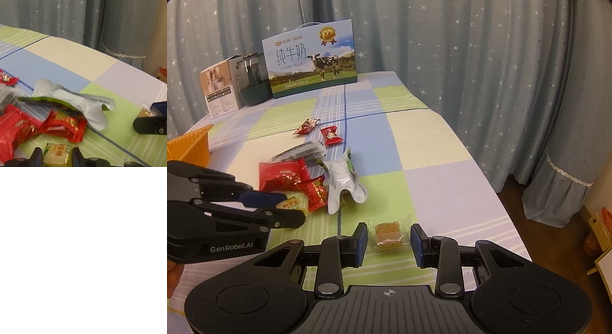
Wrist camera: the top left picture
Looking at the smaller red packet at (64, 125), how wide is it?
25 mm.
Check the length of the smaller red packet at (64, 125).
44 mm.
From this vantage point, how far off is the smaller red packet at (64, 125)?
181 mm.
